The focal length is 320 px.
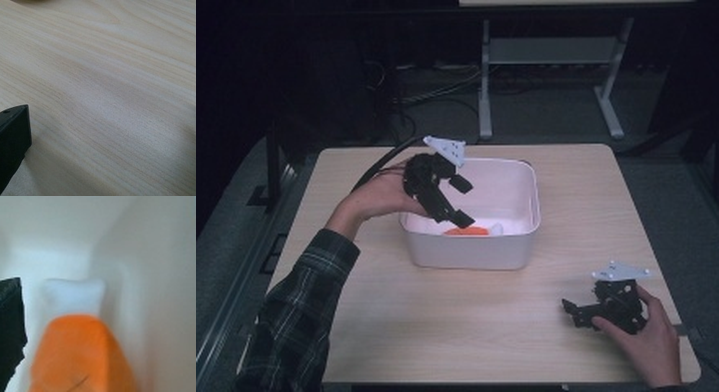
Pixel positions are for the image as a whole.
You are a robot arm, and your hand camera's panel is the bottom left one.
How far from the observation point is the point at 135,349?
275 mm

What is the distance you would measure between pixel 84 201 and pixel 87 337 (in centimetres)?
10.3

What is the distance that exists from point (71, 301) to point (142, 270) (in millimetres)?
73

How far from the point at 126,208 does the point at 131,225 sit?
0.019m

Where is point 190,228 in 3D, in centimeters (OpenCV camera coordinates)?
(5.0, -3.5, 16.6)

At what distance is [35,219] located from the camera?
0.271 meters

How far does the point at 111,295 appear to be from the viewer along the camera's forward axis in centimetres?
29.4

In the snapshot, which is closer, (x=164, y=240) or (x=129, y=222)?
(x=164, y=240)

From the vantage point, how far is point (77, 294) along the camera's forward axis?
250 millimetres

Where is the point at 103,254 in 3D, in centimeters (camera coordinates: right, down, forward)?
(0.6, -3.8, 30.0)

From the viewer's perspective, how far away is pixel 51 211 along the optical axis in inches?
10.13

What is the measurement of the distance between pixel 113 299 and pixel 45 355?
9.0 cm

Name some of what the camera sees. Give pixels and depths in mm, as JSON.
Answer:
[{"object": "toy", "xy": [83, 388], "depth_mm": 213}]

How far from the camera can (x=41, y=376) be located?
0.222 m

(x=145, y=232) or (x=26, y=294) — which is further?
(x=26, y=294)

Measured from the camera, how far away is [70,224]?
0.892ft

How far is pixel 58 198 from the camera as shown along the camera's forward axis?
0.789 feet
